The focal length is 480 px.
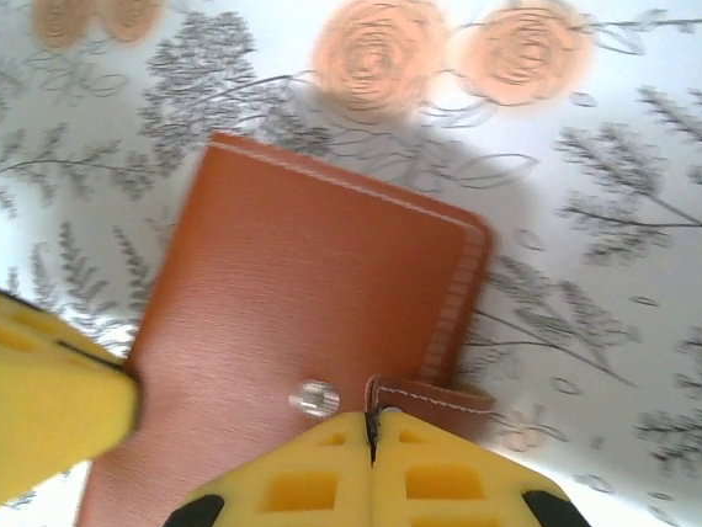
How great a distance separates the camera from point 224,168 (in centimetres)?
11.9

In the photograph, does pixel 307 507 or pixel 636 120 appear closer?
pixel 307 507

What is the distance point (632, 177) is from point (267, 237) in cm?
8.8

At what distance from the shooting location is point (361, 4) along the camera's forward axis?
0.465ft

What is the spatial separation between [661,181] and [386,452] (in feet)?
0.29

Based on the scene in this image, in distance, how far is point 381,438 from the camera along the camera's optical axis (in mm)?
79

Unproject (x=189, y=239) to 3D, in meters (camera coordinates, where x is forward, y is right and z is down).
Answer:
(0.120, -0.040, -0.006)

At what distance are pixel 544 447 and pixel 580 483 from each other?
1.1 cm

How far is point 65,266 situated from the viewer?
0.19 meters

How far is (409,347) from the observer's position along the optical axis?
0.11 metres

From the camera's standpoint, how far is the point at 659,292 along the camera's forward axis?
0.11 metres

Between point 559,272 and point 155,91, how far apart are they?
0.15m

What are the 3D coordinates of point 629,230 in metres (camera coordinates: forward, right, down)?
(0.111, 0.066, -0.008)

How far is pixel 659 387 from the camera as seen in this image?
108 millimetres

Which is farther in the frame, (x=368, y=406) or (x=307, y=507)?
(x=368, y=406)

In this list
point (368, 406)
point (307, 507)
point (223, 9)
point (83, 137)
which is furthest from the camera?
point (83, 137)

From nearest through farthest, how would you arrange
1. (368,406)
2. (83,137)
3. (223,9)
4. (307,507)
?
1. (307,507)
2. (368,406)
3. (223,9)
4. (83,137)

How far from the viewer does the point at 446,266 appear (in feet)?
0.36

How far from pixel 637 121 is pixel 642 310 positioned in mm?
45

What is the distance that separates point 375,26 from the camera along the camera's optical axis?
14.0 centimetres

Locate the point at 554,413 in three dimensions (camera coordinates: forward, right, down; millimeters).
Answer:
(117, 50, 37)

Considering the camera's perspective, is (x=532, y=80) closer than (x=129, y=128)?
Yes

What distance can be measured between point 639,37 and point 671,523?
0.11 m
